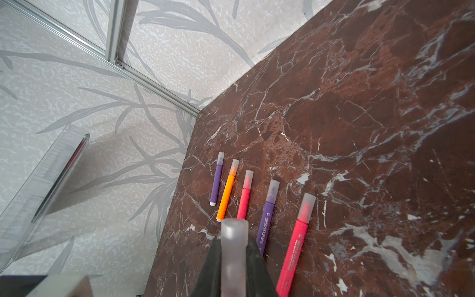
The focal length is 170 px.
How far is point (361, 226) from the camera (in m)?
0.18
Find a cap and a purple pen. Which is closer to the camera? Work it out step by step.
Cap: at (304, 215), depth ≈ 22.5 cm
Purple pen: at (213, 199), depth ≈ 41.0 cm
Depths: 22.5 < 41.0
Closer to the camera: cap
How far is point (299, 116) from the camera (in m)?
0.31
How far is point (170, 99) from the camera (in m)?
0.78
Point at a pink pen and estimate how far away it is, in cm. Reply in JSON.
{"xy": [287, 272], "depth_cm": 21.4}
